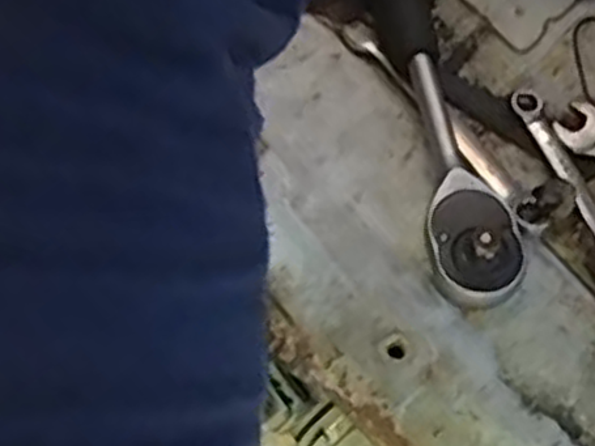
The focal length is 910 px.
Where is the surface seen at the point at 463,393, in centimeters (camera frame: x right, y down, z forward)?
(7.5, 7.6, 40.4)

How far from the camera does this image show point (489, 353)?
420 mm

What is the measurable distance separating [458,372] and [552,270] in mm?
75

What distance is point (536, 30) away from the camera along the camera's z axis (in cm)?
48.7

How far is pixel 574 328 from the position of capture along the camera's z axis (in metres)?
0.426

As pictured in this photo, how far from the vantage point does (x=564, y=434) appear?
400 millimetres

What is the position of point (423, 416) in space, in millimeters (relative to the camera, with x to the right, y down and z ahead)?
(56, 85, 398)

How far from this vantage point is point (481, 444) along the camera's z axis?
0.394 metres

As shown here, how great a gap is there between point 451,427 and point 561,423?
0.173ft

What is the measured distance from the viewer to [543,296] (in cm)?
43.4

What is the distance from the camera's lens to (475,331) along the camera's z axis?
0.426 metres

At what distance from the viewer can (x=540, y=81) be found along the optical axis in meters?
0.492

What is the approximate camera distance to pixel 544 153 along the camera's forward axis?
479mm

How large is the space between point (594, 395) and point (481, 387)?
0.176ft

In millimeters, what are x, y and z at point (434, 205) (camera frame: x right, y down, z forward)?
(68, -8, 441)

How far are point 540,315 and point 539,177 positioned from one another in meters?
0.085
